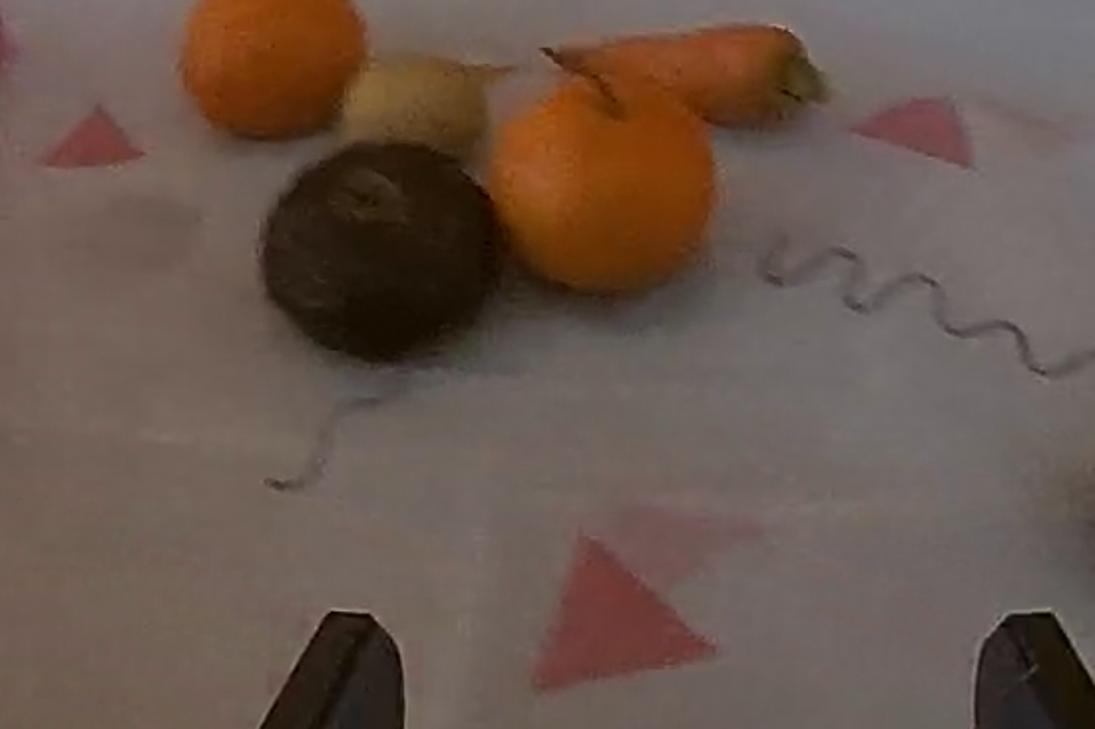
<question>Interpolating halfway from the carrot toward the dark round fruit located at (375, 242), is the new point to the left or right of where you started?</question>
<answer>Left.</answer>
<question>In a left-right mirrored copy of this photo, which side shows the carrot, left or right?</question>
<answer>Left.</answer>
